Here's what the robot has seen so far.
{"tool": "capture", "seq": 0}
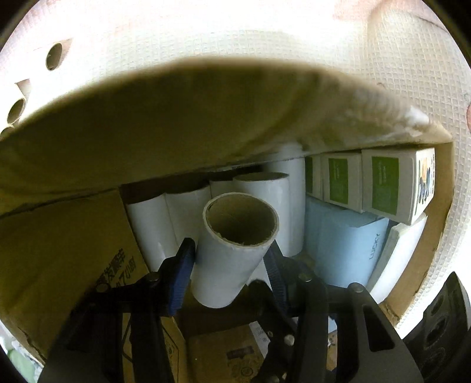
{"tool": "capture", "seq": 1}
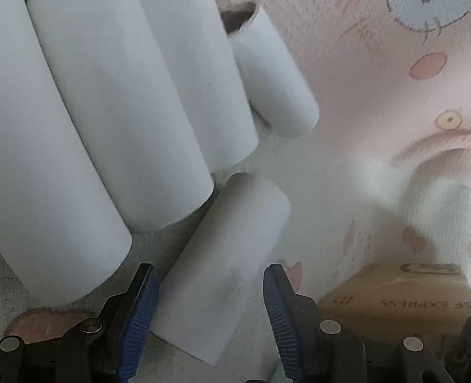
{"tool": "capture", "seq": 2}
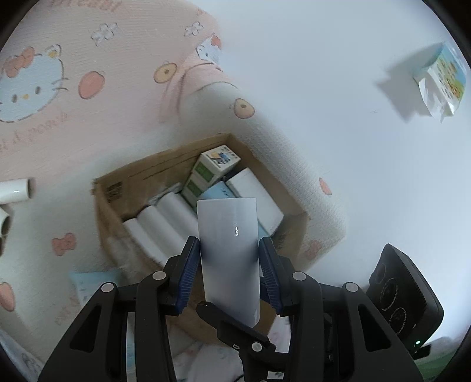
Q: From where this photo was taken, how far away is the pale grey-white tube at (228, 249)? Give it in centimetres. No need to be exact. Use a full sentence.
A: The camera is separated from the pale grey-white tube at (228, 249) by 11 cm.
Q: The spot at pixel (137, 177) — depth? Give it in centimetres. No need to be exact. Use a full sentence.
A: Relative to the camera, the spot at pixel (137, 177) sits at a depth of 21 cm.
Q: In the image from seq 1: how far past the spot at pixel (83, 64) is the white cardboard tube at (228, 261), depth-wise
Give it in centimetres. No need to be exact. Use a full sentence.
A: The distance from the camera to the white cardboard tube at (228, 261) minus the distance to the spot at pixel (83, 64) comes out to 5 cm.
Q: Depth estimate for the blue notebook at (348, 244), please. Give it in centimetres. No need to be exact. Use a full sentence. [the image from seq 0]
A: The z-distance from the camera to the blue notebook at (348, 244) is 11 cm.
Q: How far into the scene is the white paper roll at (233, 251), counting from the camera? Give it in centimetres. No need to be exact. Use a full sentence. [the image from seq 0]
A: The white paper roll at (233, 251) sits 8 cm from the camera.
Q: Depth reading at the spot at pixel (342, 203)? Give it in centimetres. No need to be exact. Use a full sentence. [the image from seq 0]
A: Looking through the camera, the spot at pixel (342, 203) is about 14 cm away.
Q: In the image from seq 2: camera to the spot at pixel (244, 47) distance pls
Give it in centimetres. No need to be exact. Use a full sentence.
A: The scene depth at the spot at pixel (244, 47) is 42 cm.
